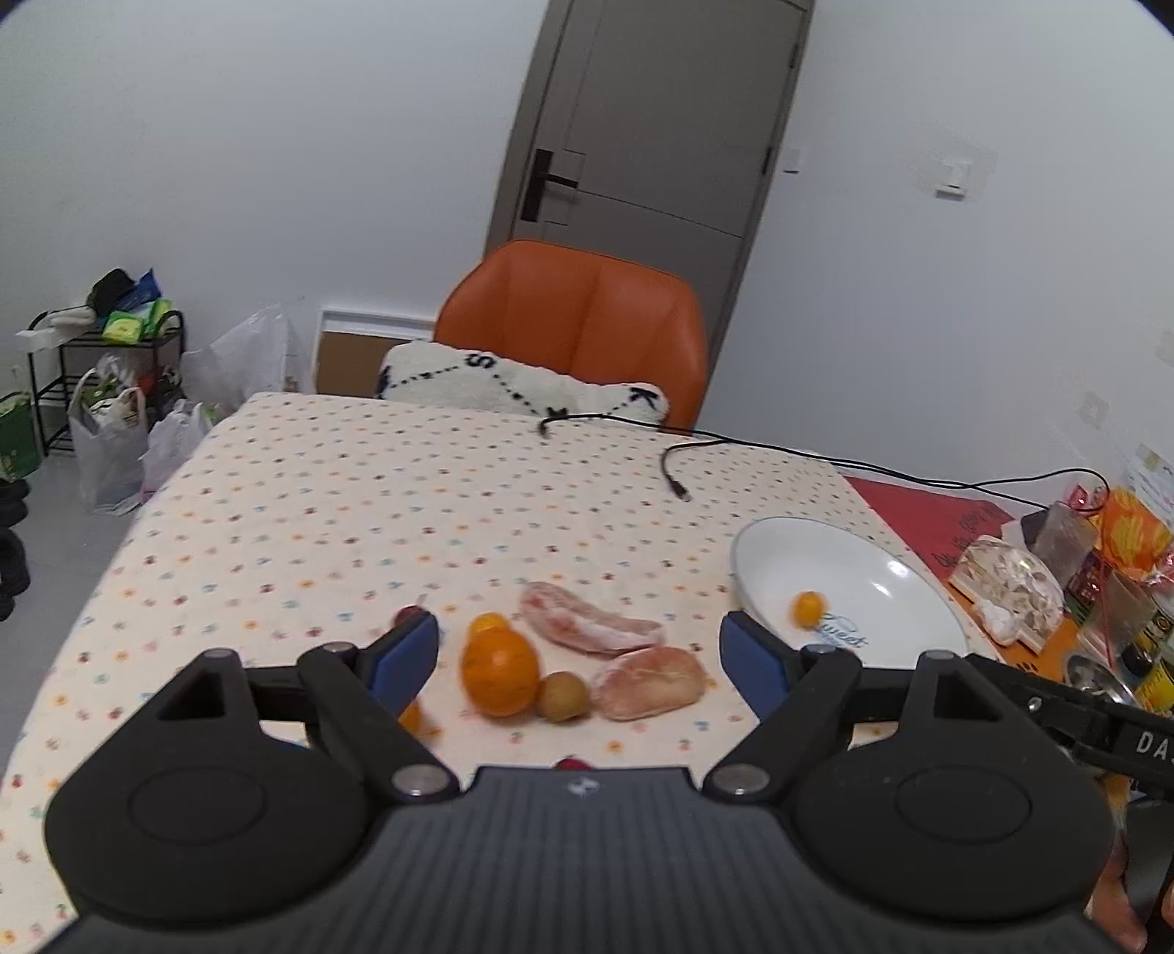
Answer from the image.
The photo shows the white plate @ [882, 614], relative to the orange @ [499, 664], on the right.
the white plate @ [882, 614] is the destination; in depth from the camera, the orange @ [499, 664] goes farther
